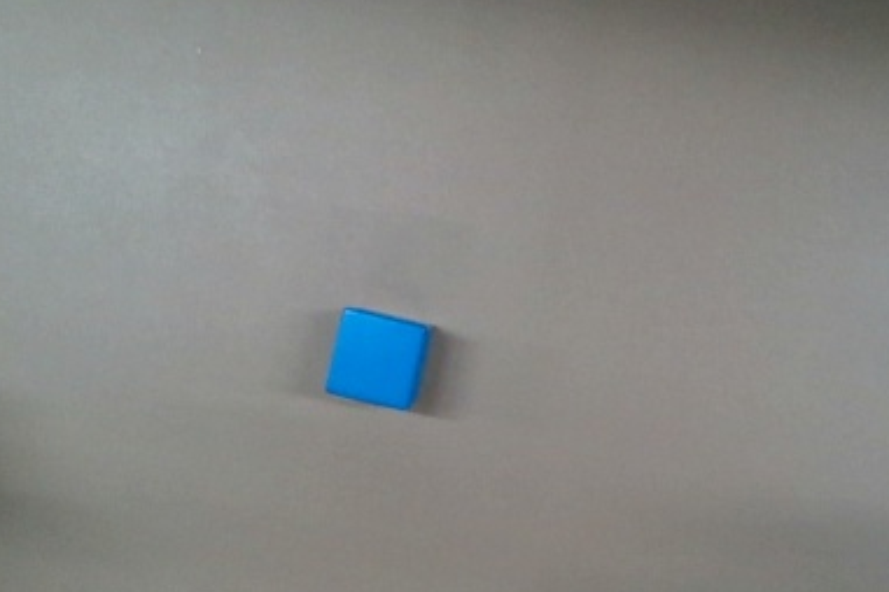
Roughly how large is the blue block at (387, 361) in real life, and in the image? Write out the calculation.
Real size ≈ 5.1 cm
Edges: (334, 349), (422, 369)
Size in the image = √((422 - 334)² + (369 - 349)²) = 90 px
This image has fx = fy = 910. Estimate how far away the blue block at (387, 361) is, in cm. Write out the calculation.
Depth = focal length × real size / size in the image = 910 × 5.1 / 90 = 51.6 cm
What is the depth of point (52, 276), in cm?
56.6
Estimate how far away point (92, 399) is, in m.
0.57
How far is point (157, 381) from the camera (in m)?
0.56
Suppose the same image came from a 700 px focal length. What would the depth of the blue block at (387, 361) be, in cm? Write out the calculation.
Depth = focal length × real size / size in the image = 700 × 5.1 / 90 = 39.7 cm
